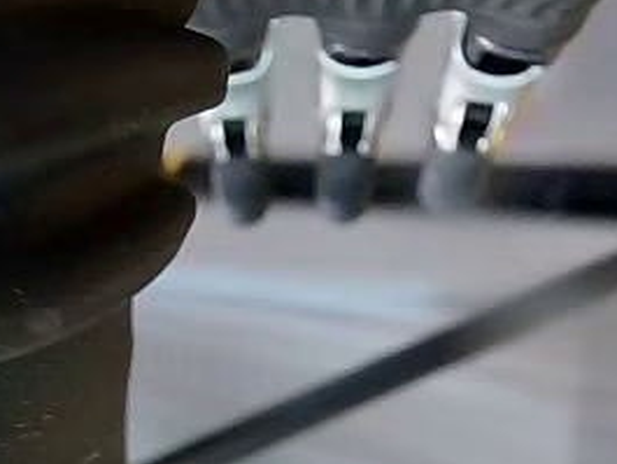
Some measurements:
Please tell me whether the spot at (52, 262) or the spot at (457, 131) is farther from the camera.
Options: the spot at (52, 262) | the spot at (457, 131)
-> the spot at (457, 131)
I need to know which is nearer the camera, the spot at (501, 92) or the spot at (187, 59).
Options: the spot at (501, 92) | the spot at (187, 59)
-> the spot at (187, 59)
I want to know how far the spot at (52, 341) is from the camera.
Options: 3.6 cm | 6.7 cm
-> 6.7 cm
